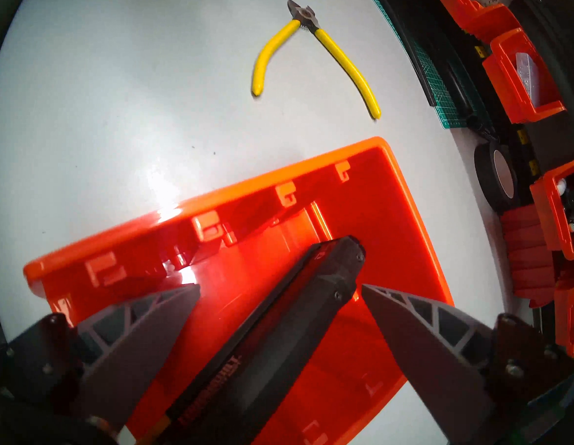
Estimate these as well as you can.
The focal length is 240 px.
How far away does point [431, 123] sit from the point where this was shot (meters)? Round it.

0.29 m

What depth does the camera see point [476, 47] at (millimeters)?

393 mm

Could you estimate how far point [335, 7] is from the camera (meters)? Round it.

0.26 m

